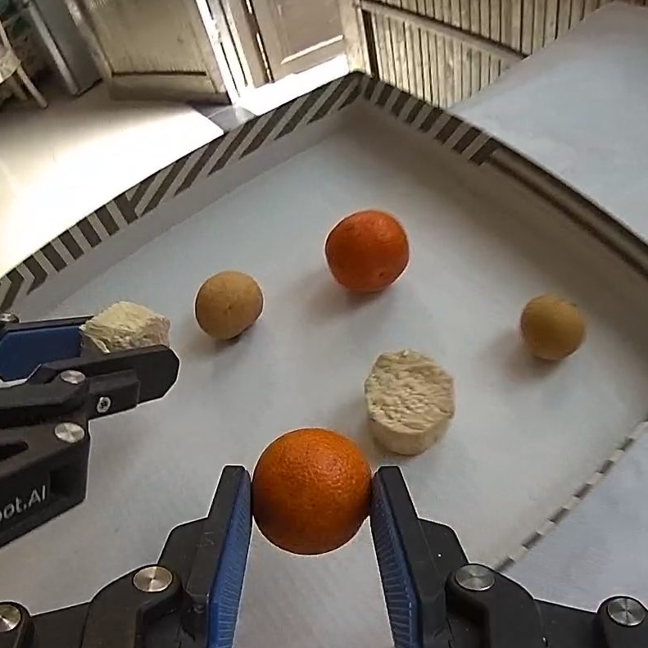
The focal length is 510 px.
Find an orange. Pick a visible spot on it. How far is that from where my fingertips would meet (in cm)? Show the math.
Where the fingertips would meet: pixel (305, 492), depth ≈ 12.9 cm
Orange: pixel (313, 477), depth ≈ 11.5 cm
Ahead = object depth - fingertip depth = 11.5 - 12.9 = -1.4 cm
Right of the fingertips ≈ 0.2 cm
Down from the fingertips ≈ -0.8 cm
Distance = sqrt(ahead^2 + right^2 + down^2) = sqrt((-1.4)^2 + 0.2^2 + (-0.8)^2) = 1.6 cm
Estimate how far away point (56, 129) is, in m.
2.09
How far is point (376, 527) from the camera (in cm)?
11.0
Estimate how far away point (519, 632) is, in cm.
6.2
